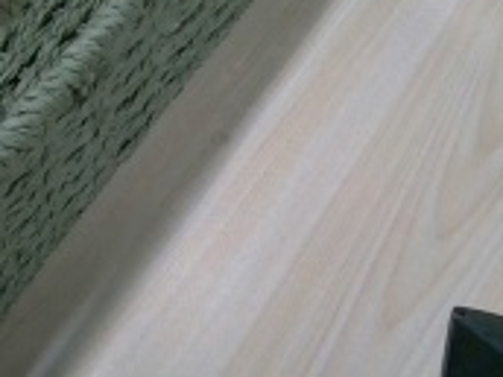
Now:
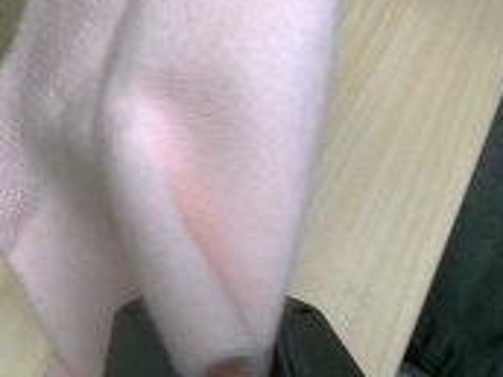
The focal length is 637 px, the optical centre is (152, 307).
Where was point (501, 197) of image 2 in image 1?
out of view
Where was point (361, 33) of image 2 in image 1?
out of view
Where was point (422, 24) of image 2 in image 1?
out of view
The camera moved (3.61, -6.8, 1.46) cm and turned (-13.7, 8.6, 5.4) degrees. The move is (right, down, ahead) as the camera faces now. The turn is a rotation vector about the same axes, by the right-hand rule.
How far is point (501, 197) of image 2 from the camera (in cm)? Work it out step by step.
In image 1: out of view, so can't triangulate
Depth ≈ 31.9 cm
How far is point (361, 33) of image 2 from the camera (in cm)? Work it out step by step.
In image 1: out of view, so can't triangulate
Depth ≈ 22.0 cm
